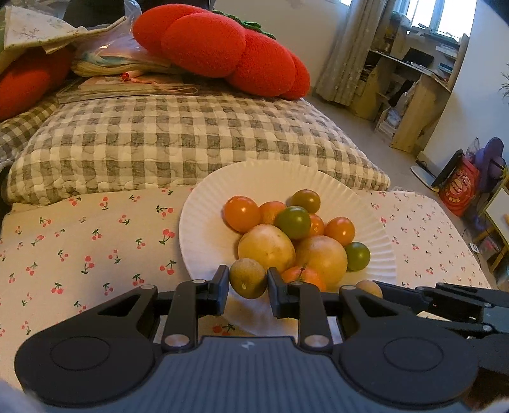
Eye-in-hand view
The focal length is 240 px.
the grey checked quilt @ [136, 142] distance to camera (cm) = 23.8
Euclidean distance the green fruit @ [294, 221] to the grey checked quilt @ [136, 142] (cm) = 19.0
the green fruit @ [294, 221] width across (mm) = 31
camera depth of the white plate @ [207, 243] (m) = 0.193
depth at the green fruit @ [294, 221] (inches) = 7.9
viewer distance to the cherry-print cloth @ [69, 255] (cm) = 18.3
